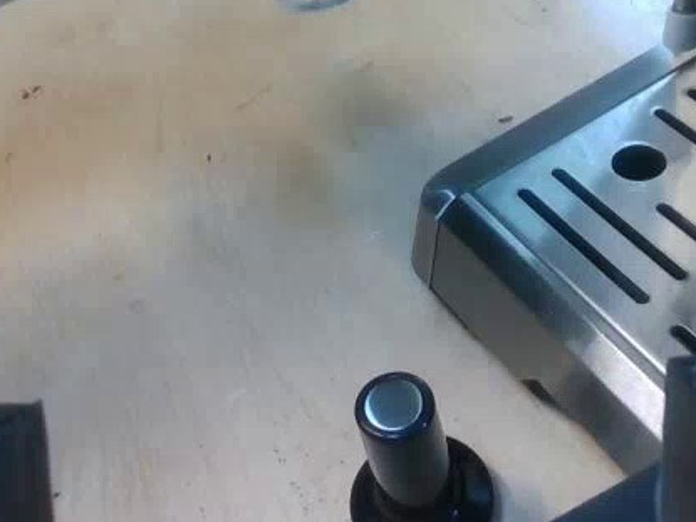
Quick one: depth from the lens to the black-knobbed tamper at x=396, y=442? 0.306 m
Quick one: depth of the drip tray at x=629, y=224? 0.355 m
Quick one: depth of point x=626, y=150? 0.379 m
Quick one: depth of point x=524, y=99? 0.488 m
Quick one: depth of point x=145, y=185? 0.502 m
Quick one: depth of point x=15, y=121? 0.555 m
